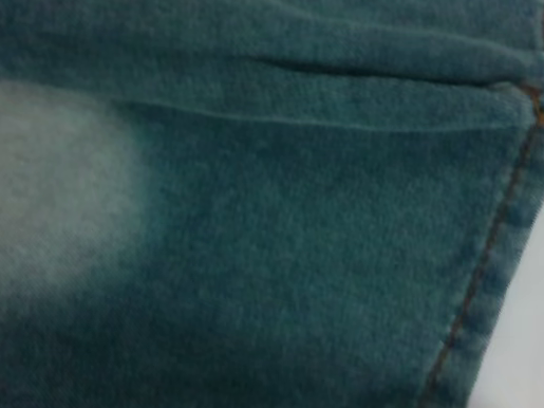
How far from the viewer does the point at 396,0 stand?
225 mm

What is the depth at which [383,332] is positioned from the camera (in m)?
0.210

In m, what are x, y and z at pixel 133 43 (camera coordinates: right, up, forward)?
(-0.041, 0.047, 0.193)

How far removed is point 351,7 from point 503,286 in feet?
0.358

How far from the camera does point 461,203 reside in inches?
8.58

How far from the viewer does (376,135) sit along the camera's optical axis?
22.0cm

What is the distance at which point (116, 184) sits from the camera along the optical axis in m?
0.212

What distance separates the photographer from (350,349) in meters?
0.209

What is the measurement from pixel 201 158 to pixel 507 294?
11.4cm

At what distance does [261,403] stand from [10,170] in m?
0.110

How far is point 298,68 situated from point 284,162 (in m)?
0.036

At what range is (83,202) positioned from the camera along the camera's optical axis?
211 mm

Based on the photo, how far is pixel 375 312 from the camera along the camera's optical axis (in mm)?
211

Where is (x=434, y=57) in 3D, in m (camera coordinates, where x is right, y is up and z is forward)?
(0.051, 0.046, 0.200)

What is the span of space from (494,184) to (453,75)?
0.044 meters

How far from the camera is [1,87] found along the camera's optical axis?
214mm

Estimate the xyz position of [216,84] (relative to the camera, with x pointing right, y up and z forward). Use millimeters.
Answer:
(-17, 36, 195)

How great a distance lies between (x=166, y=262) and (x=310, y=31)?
86 mm
